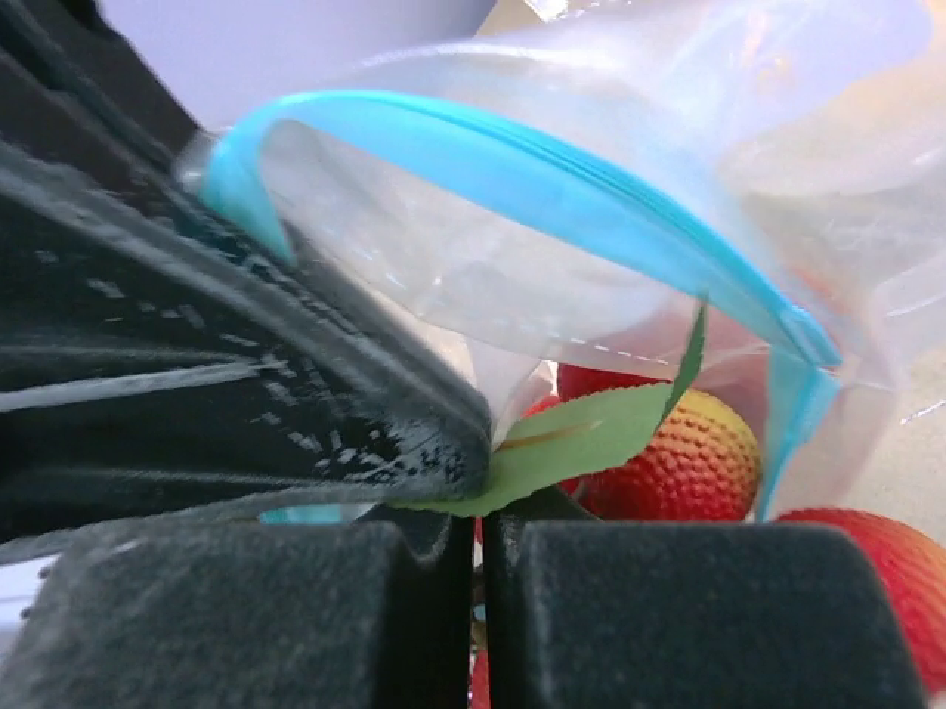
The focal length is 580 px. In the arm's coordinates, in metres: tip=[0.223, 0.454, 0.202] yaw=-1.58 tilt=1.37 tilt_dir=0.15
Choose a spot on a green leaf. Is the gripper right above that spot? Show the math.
Green leaf: at (526, 466)
Going straight down, the gripper lands at: (714, 515)
Offset right in the image ~ 0.034 m, after correcting for the viewing angle (in raw pixels, the point is left of the landing spot)
Offset up in the image ~ -0.022 m, after correcting for the viewing angle (in raw pixels, the point is above the landing spot)
Image right, in the arm's axes = (cos(yaw), sin(yaw)) = (cos(-1.58), sin(-1.58)) = (-0.009, -1.000)
Image up, in the arm's axes = (-sin(yaw), cos(yaw)) = (1.000, -0.009)
Move = offset right * image right + offset up * image up = 0.034 * (-0.009, -1.000) + (-0.022) * (1.000, -0.009) = (-0.022, -0.034) m
Goal = tip + move = (0.223, 0.454) + (-0.022, -0.034) = (0.201, 0.420) m
Distance to move = sqrt((-0.022)**2 + (-0.034)**2) = 0.040 m
Lined up (within 0.02 m)? 0.040 >= 0.02, so no
